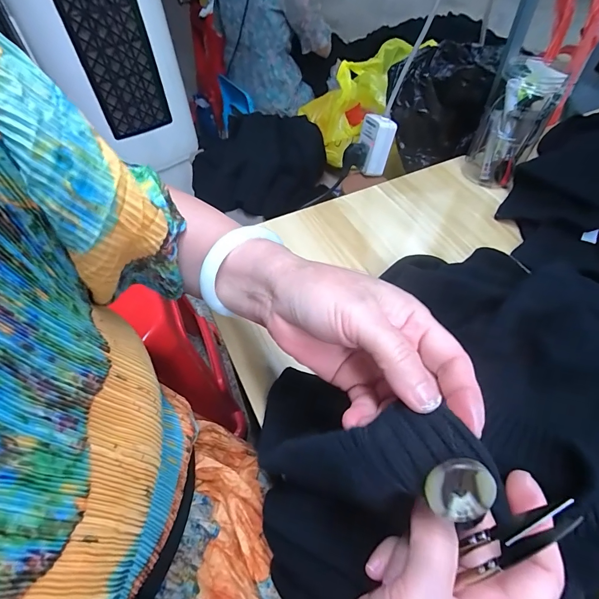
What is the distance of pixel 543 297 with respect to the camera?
0.32 meters

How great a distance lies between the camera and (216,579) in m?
0.34

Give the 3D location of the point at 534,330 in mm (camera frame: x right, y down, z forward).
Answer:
(213, 29, 323)

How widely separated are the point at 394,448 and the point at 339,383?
0.194ft

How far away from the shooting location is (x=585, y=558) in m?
0.25

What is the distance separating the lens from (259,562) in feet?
1.23

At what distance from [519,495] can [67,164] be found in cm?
25.7

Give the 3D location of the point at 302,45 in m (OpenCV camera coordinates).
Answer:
(0.011, -0.933, 1.303)

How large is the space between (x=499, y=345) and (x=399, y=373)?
225 mm

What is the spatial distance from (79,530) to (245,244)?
0.570 ft

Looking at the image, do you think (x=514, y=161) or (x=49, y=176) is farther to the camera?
(x=514, y=161)

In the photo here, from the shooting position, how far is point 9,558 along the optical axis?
0.14 metres

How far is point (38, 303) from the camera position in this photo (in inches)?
6.54

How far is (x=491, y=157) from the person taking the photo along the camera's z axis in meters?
0.52

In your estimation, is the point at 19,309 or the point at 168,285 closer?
the point at 19,309

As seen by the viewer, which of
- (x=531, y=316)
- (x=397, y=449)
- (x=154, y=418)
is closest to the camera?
(x=397, y=449)

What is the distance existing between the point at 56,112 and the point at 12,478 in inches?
6.15

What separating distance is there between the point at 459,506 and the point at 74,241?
0.21m

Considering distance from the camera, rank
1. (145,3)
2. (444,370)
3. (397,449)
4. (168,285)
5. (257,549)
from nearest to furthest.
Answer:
(397,449) → (444,370) → (168,285) → (257,549) → (145,3)

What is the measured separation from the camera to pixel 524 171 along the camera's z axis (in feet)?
1.64

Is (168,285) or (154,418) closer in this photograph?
(154,418)

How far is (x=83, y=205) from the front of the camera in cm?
16.4

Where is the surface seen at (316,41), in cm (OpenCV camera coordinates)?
(6.3, -92.8, 128.1)
